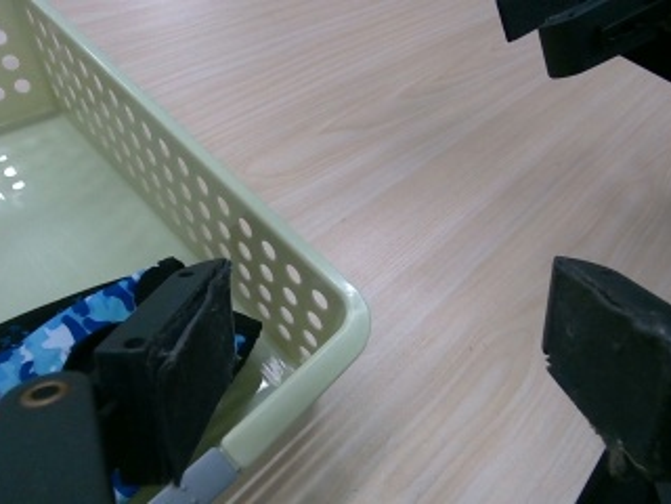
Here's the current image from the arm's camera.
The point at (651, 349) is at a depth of 6.5 centimetres.
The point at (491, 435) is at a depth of 22.0 centimetres.
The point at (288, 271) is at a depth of 18.2 centimetres.
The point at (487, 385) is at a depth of 23.6 centimetres.
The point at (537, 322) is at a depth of 26.4 centimetres.
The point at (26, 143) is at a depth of 29.3 centimetres.
